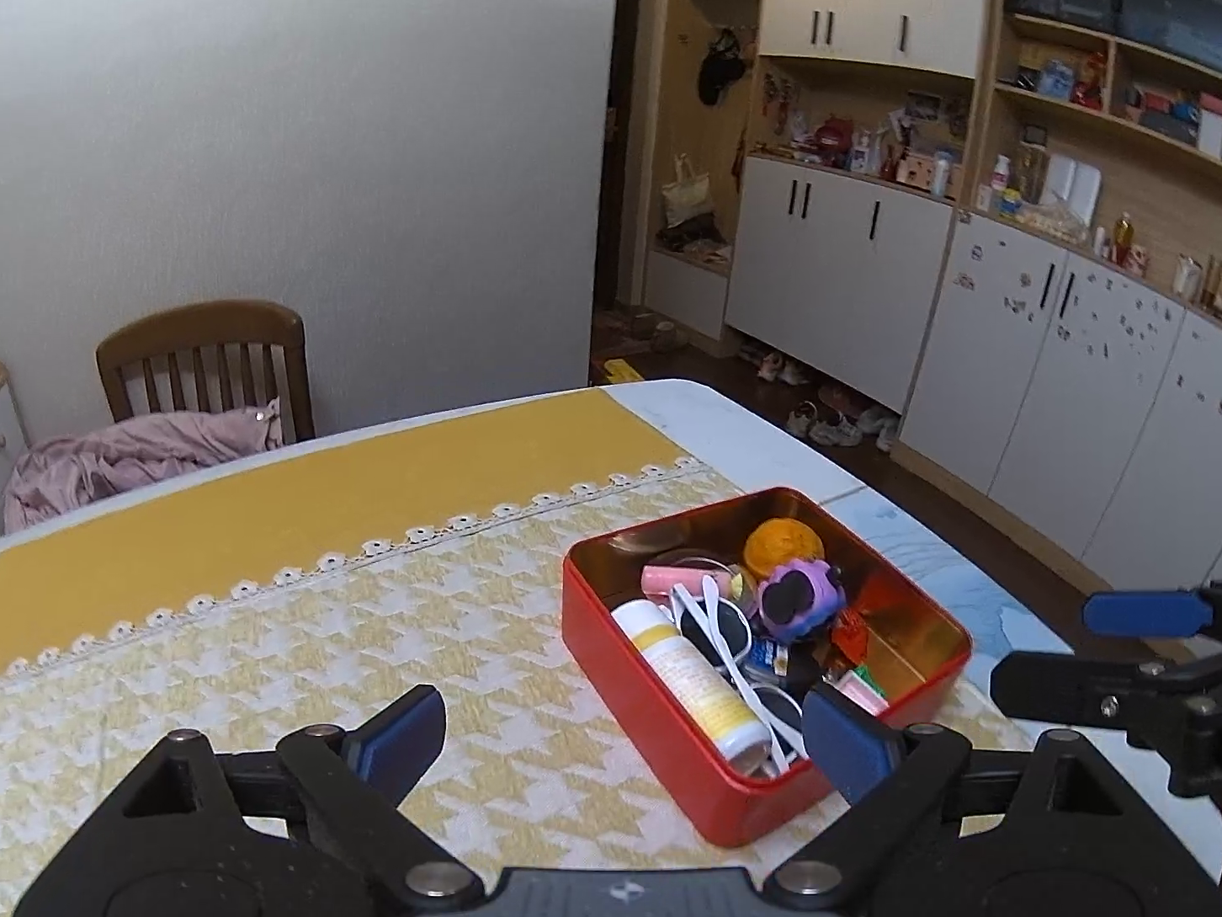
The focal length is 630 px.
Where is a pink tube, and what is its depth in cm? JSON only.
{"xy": [656, 579], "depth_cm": 37.2}
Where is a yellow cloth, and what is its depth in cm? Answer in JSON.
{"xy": [146, 557], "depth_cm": 40.4}
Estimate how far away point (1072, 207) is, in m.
1.420
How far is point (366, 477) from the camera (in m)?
0.510
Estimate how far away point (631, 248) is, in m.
3.032
